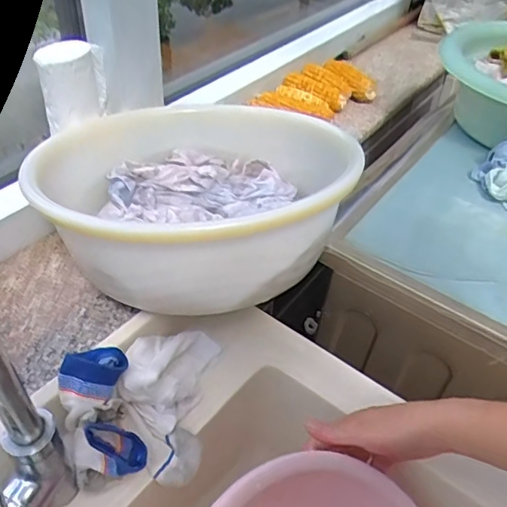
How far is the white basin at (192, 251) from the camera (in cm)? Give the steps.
Edges: (19, 173), (363, 173)
Real size ≈ 38.9 cm
Size in the image = 363 - 19 = 344 px
Focal length ≈ 520 px
Depth = focal length · real size / size in the image = 520 · 38.9 / 344 = 58.8 cm
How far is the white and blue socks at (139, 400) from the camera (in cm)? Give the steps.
Edges: (64, 357), (215, 357)
Real size ≈ 15.1 cm
Size in the image = 215 - 64 = 151 px
Depth = focal length · real size / size in the image = 520 · 15.1 / 151 = 52.0 cm
